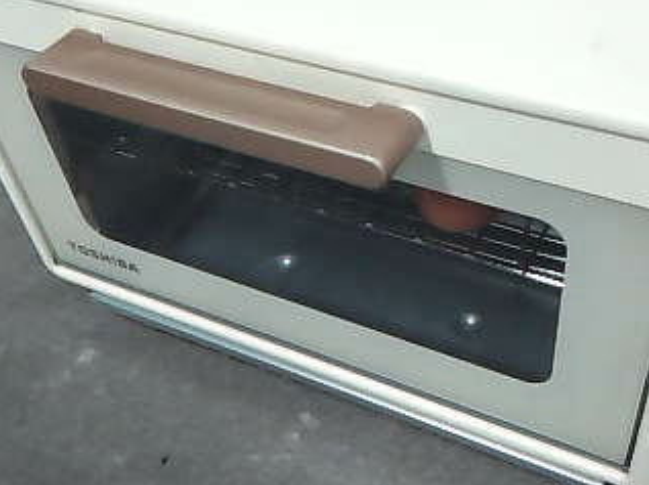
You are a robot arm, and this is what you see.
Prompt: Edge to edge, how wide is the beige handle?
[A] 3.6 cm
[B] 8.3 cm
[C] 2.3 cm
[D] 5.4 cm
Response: C

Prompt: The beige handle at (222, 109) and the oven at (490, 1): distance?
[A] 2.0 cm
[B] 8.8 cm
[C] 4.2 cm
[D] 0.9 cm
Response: B

